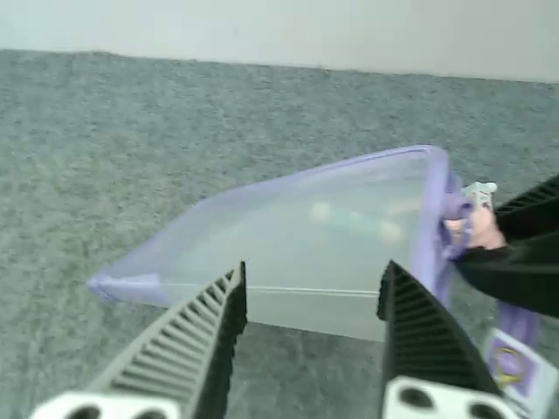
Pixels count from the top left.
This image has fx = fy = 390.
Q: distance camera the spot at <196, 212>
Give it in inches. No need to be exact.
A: Maybe 13in.
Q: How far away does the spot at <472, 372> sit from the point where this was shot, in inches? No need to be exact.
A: It's roughly 3in from the lens.
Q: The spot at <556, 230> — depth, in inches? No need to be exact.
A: About 6in from the camera.
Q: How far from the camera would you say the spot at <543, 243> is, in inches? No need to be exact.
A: Roughly 5in from the viewpoint.
